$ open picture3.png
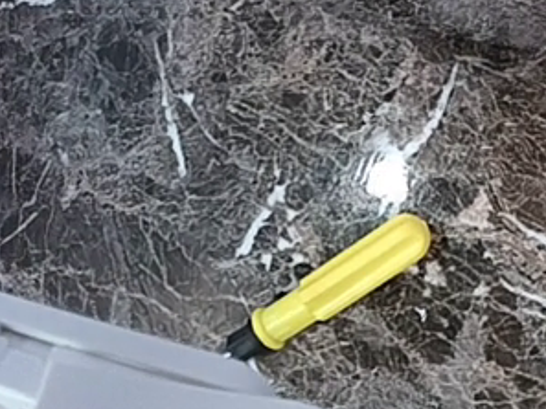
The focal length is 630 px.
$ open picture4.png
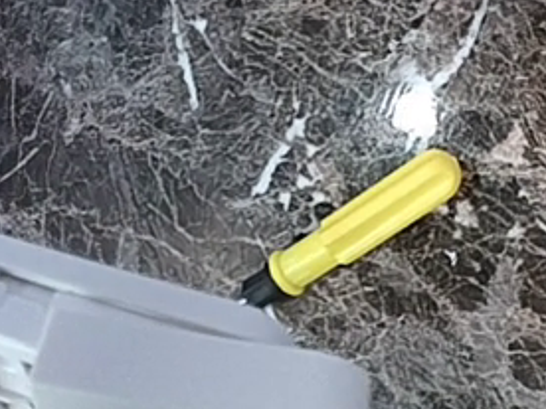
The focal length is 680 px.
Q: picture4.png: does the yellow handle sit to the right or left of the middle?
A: right
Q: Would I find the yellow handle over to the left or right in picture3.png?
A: right
